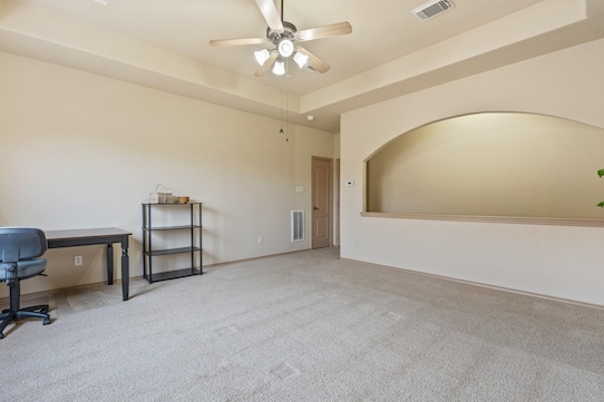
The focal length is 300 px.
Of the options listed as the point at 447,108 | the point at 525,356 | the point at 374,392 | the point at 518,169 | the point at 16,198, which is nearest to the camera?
the point at 374,392

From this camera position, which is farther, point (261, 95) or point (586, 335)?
point (261, 95)

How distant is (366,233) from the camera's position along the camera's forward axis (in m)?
5.41

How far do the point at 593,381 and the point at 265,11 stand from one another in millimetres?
3545

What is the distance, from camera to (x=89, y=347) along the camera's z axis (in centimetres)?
223

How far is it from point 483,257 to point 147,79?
204 inches

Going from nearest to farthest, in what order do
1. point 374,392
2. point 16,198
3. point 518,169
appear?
point 374,392 → point 16,198 → point 518,169

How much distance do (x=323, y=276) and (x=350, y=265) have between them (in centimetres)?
97

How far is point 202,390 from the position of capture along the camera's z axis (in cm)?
178

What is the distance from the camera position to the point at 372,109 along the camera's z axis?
527 centimetres

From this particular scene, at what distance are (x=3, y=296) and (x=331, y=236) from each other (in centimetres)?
594

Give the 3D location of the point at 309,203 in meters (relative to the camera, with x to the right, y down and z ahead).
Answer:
(0.14, 0.05, 6.81)

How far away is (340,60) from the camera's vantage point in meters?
4.21

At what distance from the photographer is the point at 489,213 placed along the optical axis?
588 centimetres

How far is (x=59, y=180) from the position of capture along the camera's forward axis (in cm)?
355

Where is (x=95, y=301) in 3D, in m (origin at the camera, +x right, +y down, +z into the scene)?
(-2.37, 1.15, 3.24)

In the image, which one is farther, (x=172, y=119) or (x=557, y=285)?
(x=172, y=119)

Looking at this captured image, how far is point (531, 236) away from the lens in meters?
3.77

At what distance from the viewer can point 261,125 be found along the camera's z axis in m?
5.81

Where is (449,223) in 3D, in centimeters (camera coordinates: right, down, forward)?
(214, 33, 446)

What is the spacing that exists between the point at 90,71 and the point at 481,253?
5746mm

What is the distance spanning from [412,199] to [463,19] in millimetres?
3896

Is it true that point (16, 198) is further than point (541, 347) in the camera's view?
Yes
